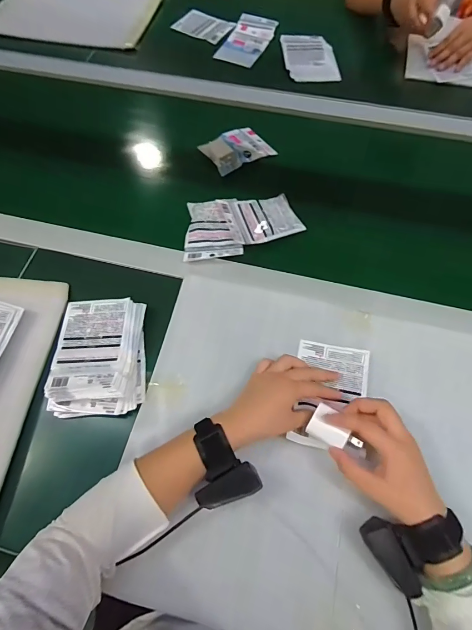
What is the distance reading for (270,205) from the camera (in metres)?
0.588

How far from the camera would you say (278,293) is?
0.521 metres

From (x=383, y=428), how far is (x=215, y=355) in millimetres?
229

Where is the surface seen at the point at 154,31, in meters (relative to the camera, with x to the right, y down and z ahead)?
(-0.199, -0.688, 0.833)

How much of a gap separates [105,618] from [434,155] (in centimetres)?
100.3

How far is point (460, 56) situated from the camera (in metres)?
0.741

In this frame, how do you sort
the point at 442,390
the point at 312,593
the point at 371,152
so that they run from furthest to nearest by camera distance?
1. the point at 371,152
2. the point at 442,390
3. the point at 312,593

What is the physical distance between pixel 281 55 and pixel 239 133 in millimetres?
250

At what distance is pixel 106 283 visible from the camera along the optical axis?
620 mm

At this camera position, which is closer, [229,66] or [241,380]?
[241,380]

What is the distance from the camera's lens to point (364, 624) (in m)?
0.384

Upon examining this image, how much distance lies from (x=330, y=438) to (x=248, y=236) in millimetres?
337

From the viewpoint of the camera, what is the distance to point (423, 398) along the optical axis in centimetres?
46.6

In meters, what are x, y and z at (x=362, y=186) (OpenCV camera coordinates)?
(0.290, -0.292, 0.783)

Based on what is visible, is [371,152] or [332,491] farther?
[371,152]

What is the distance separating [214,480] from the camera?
1.252 feet

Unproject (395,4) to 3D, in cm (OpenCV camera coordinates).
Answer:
(34.8, -67.6, 74.8)

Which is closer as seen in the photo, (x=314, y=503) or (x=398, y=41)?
(x=314, y=503)

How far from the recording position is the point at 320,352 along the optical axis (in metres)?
0.486

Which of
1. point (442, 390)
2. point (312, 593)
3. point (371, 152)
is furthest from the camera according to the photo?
point (371, 152)

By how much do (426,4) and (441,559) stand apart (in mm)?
943

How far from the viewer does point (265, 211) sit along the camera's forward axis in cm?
58.5

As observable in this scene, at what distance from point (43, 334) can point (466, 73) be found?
0.999 metres
